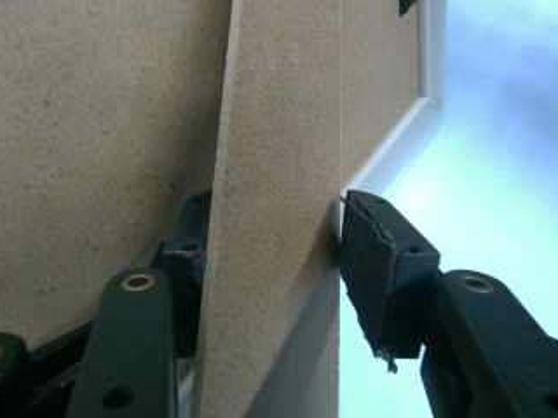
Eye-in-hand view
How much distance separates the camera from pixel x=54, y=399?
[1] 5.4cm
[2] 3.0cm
1
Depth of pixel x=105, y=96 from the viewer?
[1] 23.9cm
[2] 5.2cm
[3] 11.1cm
3
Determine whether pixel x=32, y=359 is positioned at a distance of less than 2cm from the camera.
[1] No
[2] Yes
1
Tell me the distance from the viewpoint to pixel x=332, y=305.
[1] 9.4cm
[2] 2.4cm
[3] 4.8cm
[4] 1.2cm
1
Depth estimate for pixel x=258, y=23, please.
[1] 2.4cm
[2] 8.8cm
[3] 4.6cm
2
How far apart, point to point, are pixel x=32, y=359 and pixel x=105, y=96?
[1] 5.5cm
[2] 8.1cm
2
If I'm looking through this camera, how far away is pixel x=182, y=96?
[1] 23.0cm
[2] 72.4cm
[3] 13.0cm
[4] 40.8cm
3
